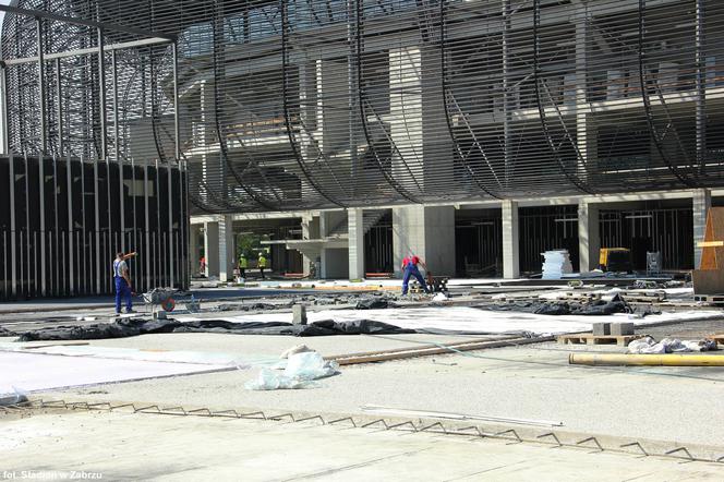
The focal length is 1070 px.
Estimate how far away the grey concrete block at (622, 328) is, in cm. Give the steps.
Opposite edges: (610, 329), (634, 329)
True span ≈ 39.2 cm
Span in pixels = 634 − 610 = 24 px
Depth = focal length × true span / span in pixels = 1070 × 39.2 / 24 = 1747.7 cm
